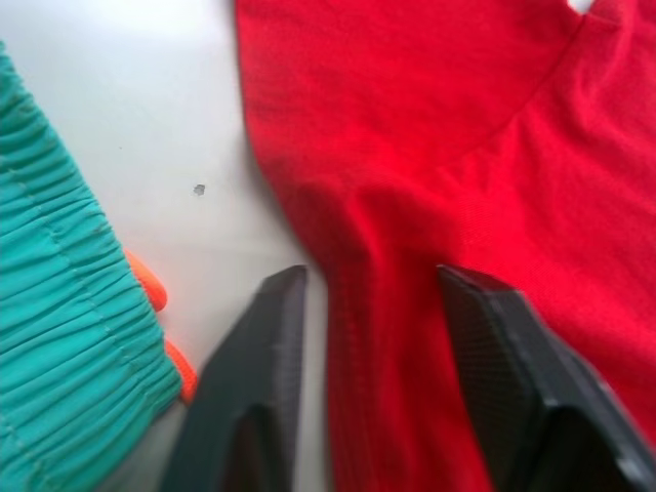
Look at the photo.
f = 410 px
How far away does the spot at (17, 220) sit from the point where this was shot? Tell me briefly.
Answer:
The range from the camera to the spot at (17, 220) is 7.5 cm.
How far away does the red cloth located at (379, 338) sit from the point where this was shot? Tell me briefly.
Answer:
The range from the camera to the red cloth located at (379, 338) is 9.0 cm.
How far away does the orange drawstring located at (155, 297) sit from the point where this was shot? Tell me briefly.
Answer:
The range from the camera to the orange drawstring located at (155, 297) is 9.2 cm.
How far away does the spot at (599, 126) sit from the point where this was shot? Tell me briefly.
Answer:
The range from the camera to the spot at (599, 126) is 12.5 cm.
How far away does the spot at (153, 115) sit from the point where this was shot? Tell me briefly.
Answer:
The range from the camera to the spot at (153, 115) is 11.8 cm.
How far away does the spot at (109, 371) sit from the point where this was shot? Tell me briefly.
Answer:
The range from the camera to the spot at (109, 371) is 7.8 cm.
